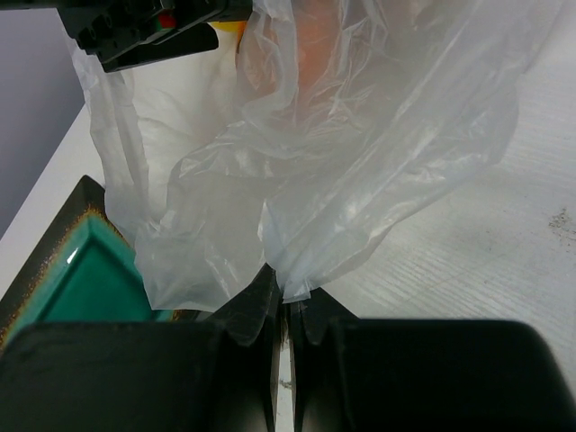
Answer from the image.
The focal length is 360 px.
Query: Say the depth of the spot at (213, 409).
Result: around 3.2 centimetres
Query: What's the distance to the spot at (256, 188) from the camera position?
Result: around 23.3 centimetres
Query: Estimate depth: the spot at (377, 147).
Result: around 21.4 centimetres
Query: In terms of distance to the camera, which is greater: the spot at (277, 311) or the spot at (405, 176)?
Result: the spot at (405, 176)
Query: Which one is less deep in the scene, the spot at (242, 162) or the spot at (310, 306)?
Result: the spot at (310, 306)
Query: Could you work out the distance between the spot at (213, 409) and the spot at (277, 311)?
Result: around 5.8 centimetres
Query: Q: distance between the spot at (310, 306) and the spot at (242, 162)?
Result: around 16.6 centimetres
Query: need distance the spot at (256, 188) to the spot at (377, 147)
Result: around 8.0 centimetres
